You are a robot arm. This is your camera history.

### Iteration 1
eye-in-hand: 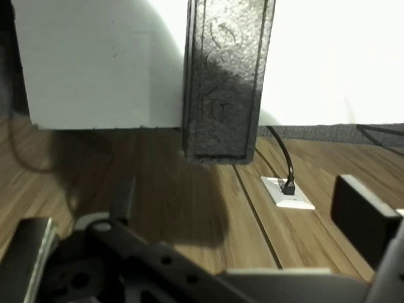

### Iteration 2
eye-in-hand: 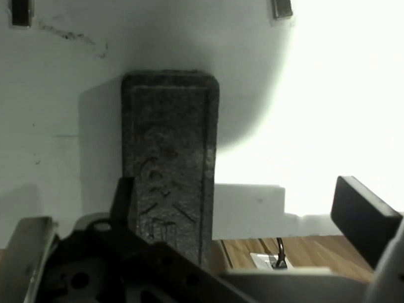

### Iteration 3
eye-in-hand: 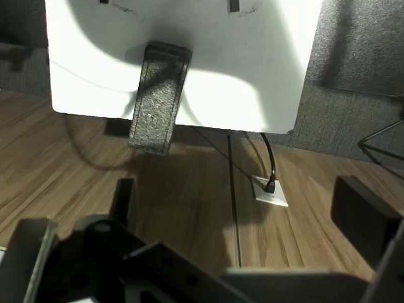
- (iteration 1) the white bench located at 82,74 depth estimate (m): 0.26
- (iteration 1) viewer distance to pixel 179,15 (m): 0.25
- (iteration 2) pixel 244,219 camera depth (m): 0.23
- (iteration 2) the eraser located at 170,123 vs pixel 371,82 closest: eraser located at 170,123
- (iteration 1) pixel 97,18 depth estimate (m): 0.25
